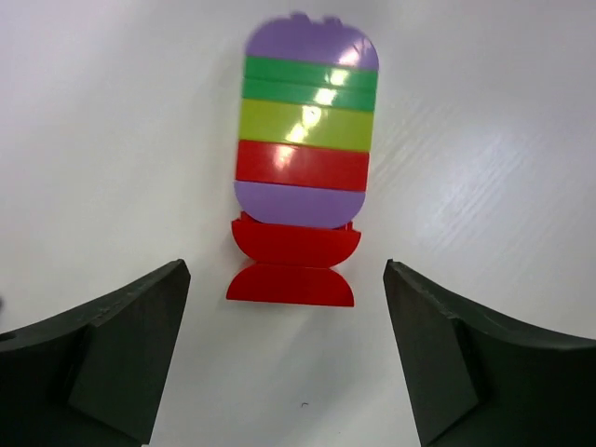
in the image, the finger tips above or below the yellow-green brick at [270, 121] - below
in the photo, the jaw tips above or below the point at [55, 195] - below
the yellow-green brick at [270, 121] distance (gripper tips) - 7.3 cm
